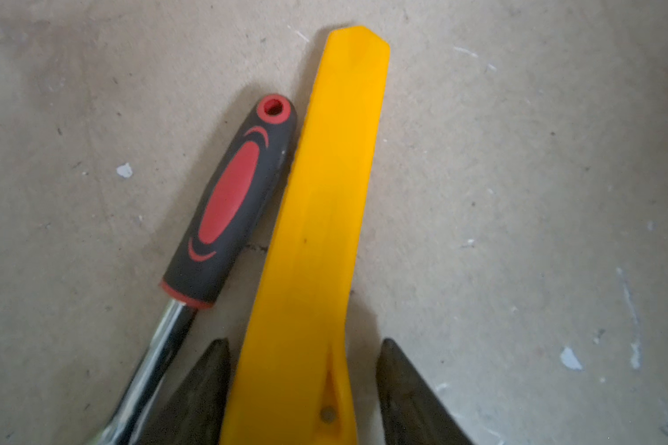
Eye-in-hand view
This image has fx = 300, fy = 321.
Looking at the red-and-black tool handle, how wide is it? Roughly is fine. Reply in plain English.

A grasp on the red-and-black tool handle requires a jaw opening of about 18 mm.

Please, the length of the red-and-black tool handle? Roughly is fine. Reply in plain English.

The overall length of the red-and-black tool handle works out to 65 mm.

